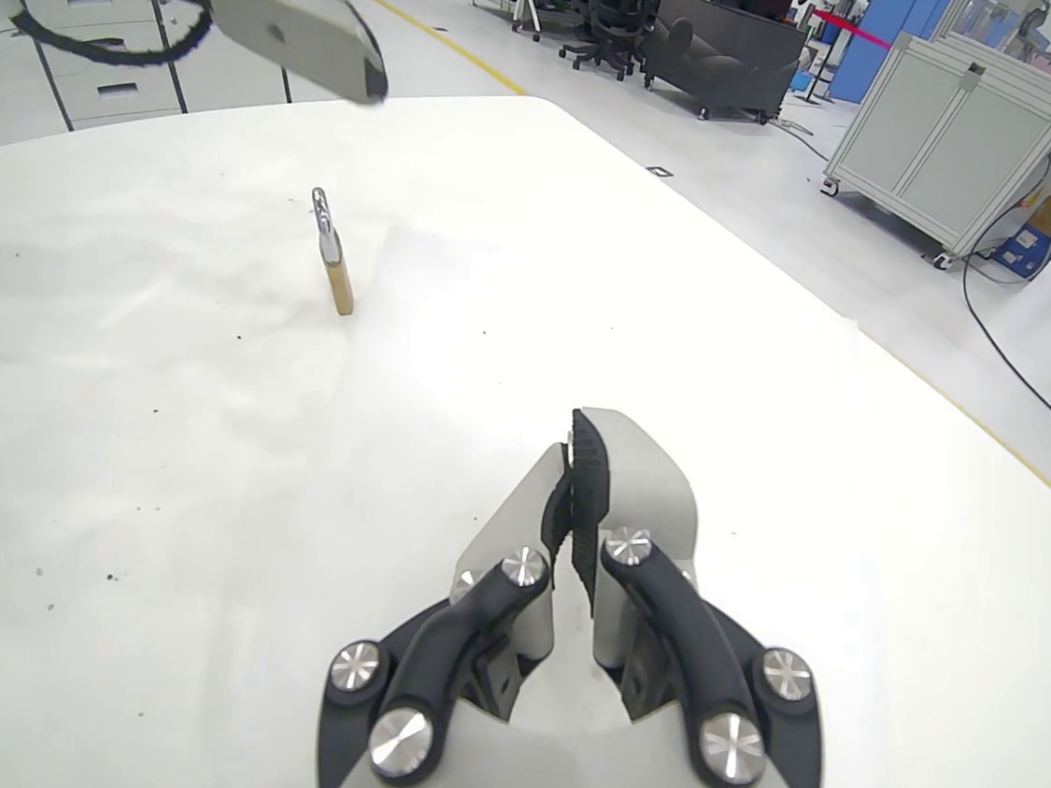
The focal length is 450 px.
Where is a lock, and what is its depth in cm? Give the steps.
Position in the image: (335, 267)
Opposite edges: (316, 187), (346, 315)
Apparent size = √((346 − 316)² + (315 − 187)²) = 131 px
True size ≈ 7.2 cm
Distance = focal length × true size / apparent size = 450 × 7.2 / 131 = 24.7 cm
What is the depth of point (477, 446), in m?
0.226
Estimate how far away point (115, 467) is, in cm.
18.7
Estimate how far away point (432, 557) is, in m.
0.187
